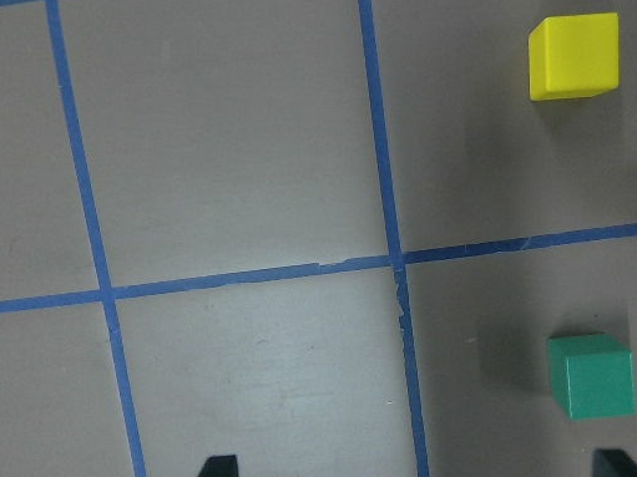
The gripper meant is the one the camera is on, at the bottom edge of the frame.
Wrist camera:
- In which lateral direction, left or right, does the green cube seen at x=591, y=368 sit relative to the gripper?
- right
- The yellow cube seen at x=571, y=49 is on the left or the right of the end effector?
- right
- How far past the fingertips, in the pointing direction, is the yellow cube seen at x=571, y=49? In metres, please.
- about 0.252 m
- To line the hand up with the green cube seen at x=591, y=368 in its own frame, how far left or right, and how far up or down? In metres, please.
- 0.150 m right / 0.053 m down
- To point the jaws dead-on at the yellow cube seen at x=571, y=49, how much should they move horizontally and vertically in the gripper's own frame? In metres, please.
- 0.124 m right / 0.171 m up
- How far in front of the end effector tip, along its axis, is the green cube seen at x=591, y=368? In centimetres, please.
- about 25.9 cm
